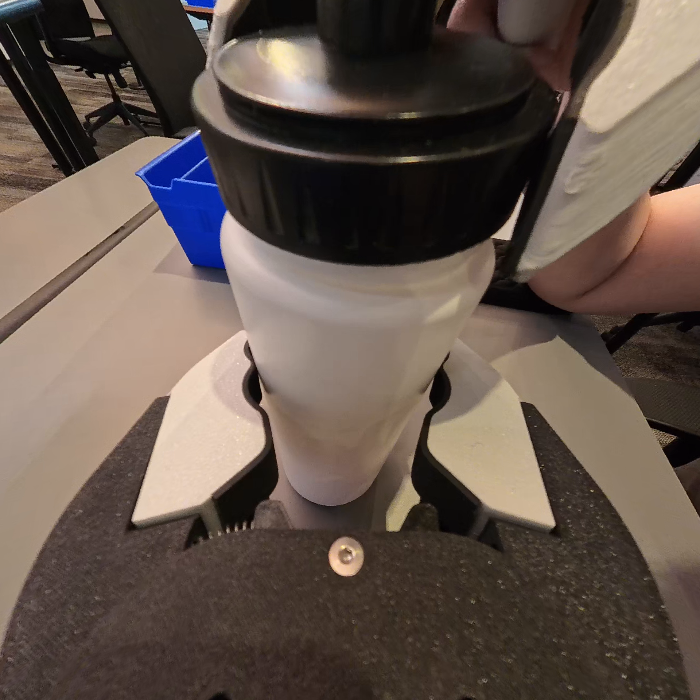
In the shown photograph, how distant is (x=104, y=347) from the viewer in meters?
0.266

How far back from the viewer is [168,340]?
0.277m

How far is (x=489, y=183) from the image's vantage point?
0.044 metres

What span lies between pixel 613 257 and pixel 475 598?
32.8 centimetres

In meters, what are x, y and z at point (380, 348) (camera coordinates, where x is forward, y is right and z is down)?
(0.066, 0.007, 0.000)

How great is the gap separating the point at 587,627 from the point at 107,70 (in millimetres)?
3348

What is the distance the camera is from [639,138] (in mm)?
41

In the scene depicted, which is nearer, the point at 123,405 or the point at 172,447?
the point at 172,447

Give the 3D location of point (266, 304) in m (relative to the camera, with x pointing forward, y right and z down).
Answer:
(0.064, -0.018, -0.010)

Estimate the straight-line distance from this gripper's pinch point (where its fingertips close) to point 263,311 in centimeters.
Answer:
7.9

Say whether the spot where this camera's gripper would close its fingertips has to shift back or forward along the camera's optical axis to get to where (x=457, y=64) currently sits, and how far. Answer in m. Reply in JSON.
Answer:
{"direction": "back", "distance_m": 0.099}

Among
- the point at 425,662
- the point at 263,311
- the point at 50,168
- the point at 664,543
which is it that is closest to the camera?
the point at 425,662

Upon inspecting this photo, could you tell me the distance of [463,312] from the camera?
0.067m

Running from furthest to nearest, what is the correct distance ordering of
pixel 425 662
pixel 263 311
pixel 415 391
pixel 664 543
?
pixel 664 543
pixel 415 391
pixel 263 311
pixel 425 662

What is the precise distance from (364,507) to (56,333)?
31.5 cm

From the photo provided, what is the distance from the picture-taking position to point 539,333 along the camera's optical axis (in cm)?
32.6

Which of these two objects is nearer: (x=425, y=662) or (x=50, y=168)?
(x=425, y=662)

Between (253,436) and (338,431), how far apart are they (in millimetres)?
32

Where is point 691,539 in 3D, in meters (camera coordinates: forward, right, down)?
(0.206, 0.240, 0.132)

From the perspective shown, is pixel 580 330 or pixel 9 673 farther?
pixel 580 330

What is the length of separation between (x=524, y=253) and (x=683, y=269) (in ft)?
1.043

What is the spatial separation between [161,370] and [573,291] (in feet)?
1.317

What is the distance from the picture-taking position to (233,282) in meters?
0.071

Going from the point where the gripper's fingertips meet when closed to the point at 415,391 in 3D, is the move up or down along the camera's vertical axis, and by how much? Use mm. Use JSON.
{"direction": "down", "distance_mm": 20}

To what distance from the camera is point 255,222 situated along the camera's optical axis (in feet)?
0.167

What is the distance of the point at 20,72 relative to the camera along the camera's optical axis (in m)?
0.582

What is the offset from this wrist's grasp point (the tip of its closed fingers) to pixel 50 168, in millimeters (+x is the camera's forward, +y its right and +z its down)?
(1830, -2013, -1209)
